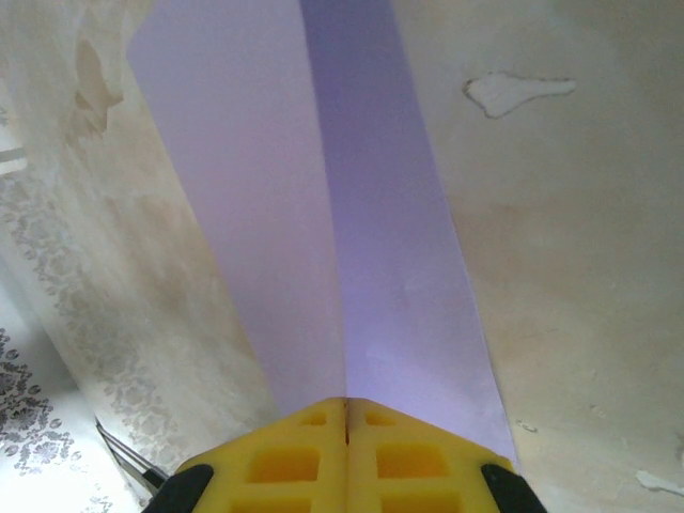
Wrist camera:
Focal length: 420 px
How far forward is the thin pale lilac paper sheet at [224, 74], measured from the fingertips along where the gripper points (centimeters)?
4.8 centimeters.
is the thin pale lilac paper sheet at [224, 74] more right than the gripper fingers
No.
